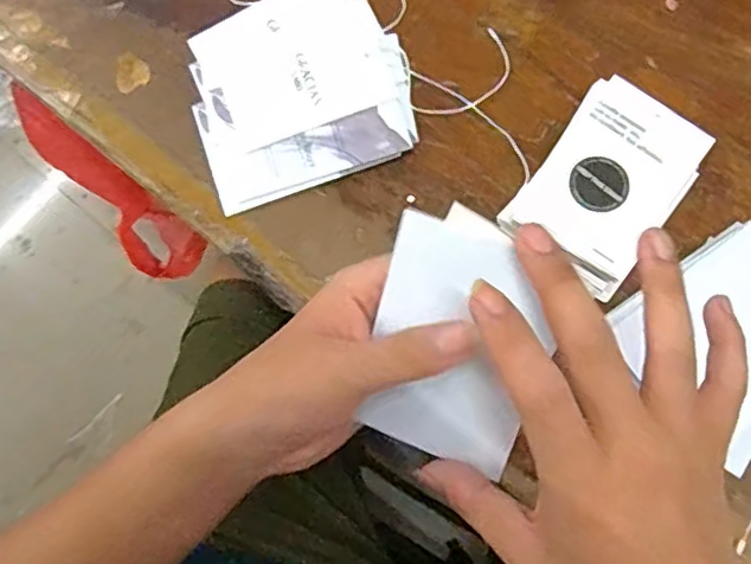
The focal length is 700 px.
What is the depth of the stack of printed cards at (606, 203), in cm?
36.5
